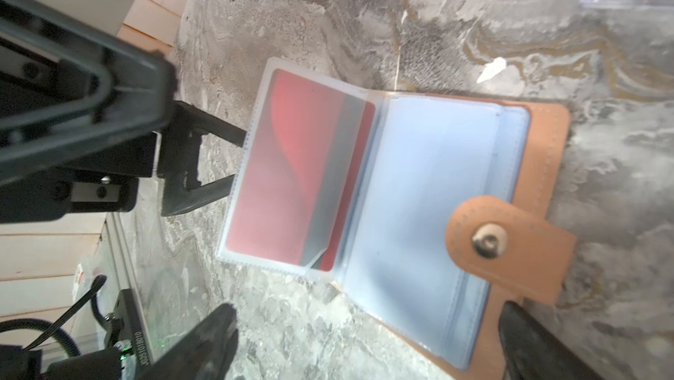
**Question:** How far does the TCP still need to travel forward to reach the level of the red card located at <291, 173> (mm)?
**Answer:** 50

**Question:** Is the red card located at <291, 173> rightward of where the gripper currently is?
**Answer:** no

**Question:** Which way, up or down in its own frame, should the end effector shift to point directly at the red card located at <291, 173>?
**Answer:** up

